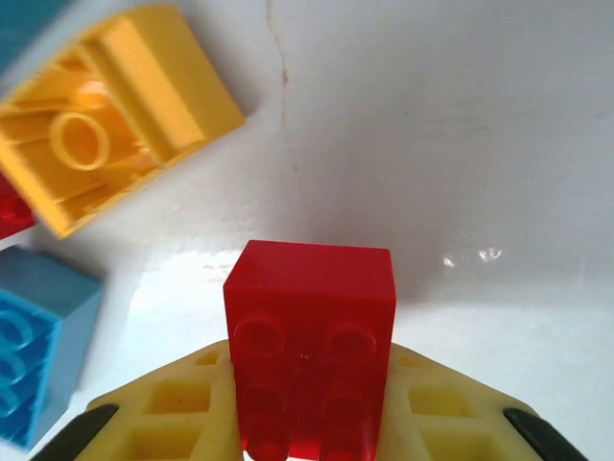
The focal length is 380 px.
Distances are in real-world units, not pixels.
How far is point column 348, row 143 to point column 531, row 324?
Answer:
7.5 cm
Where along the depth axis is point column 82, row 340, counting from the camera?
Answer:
12.6 cm
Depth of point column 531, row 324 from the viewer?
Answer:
10.9 cm
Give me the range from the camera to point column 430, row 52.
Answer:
8.8 cm
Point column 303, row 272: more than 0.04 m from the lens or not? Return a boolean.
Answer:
True
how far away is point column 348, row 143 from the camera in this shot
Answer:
9.9 cm
